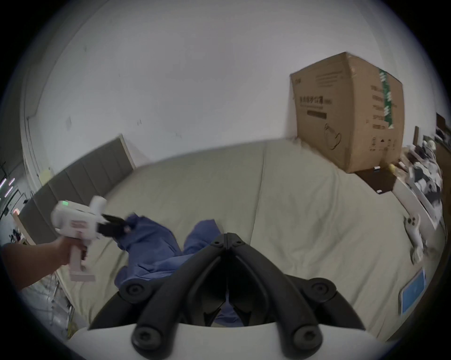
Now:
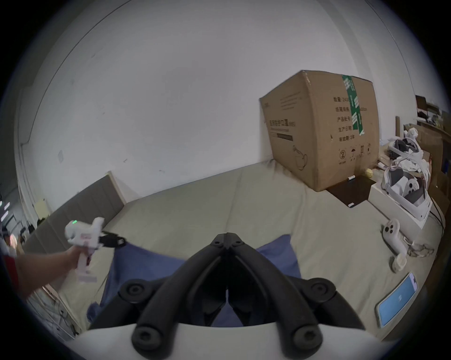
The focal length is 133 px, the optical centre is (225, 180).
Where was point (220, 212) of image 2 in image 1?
[247, 179]
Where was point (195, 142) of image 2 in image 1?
[218, 108]
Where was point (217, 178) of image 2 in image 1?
[239, 148]
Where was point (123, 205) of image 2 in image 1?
[132, 170]
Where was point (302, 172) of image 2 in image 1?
[332, 151]
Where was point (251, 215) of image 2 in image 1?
[284, 185]
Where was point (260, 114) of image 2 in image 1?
[290, 90]
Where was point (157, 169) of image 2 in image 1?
[173, 133]
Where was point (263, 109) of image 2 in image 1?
[293, 85]
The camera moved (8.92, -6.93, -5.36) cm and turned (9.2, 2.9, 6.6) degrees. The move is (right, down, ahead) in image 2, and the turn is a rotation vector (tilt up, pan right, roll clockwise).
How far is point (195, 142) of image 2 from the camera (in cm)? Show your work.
Match in image 1: (218, 108)
Lens distortion: too large to triangulate
Depth ≈ 99.7 cm
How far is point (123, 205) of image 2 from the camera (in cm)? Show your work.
Match in image 1: (132, 170)
Lens distortion: too large to triangulate
Depth ≈ 110.8 cm
